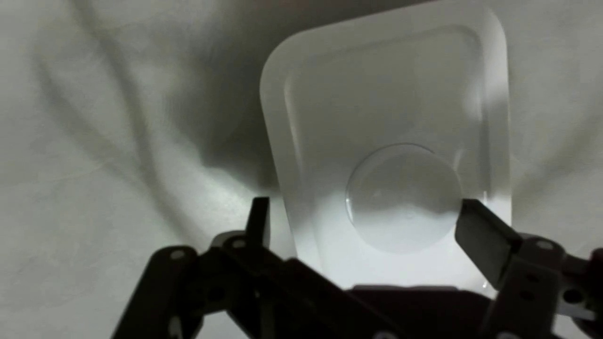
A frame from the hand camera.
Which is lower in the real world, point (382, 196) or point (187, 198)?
point (187, 198)

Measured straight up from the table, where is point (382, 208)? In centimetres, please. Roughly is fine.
4 cm

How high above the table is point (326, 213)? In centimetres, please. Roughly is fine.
2 cm

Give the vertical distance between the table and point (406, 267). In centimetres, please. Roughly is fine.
2 cm

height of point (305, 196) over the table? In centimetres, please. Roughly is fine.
2 cm

